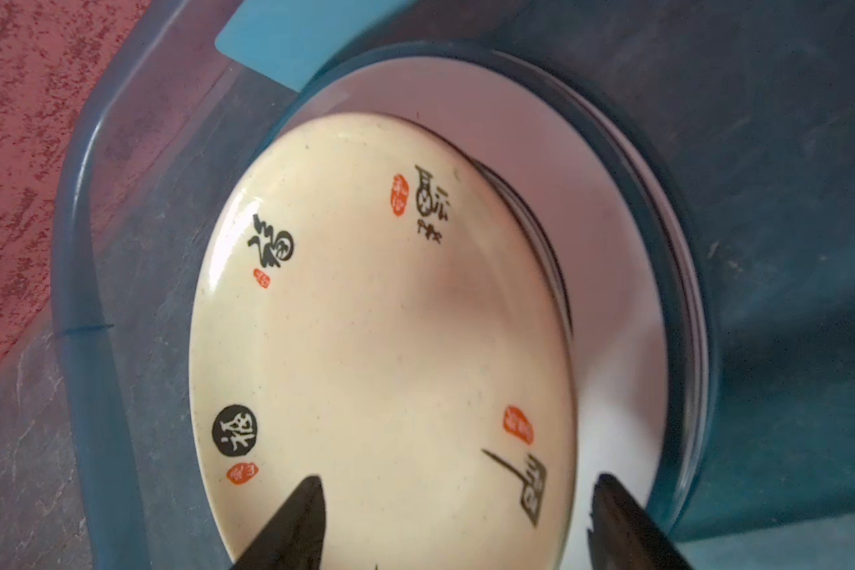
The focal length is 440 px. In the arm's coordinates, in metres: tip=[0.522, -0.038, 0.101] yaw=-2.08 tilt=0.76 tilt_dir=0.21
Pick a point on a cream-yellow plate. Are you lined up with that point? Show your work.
Cream-yellow plate: at (374, 348)
Where the gripper would land, going straight down: (495, 466)
Gap right in the image ≈ -0.045 m
Gap up in the image ≈ 0.025 m
Image right, in the arm's axes = (cos(yaw), sin(yaw)) = (cos(-2.08), sin(-2.08)) = (-0.487, -0.873)
Image up, in the arm's axes = (-sin(yaw), cos(yaw)) = (0.873, -0.487)
Move = gap right · image right + gap up · image up = -0.045 · (-0.487, -0.873) + 0.025 · (0.873, -0.487) = (0.044, 0.027) m
Target = tip + move = (0.522, -0.038) + (0.044, 0.027) = (0.566, -0.011) m
Distance to move = √(0.044² + 0.027²) = 0.052 m
Lined up (within 0.02 m)? 0.052 ≥ 0.02, so no
